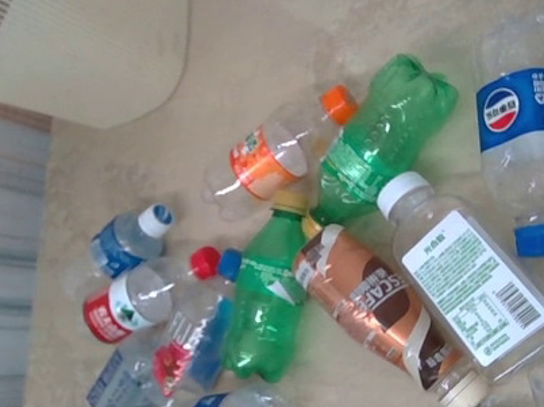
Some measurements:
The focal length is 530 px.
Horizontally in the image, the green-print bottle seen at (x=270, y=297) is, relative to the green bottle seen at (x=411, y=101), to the left.
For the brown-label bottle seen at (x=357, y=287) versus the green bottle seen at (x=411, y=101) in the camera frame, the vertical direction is down.
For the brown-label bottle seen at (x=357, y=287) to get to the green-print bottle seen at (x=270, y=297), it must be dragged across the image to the left.
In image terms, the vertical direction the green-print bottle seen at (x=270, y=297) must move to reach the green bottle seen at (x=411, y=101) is up.
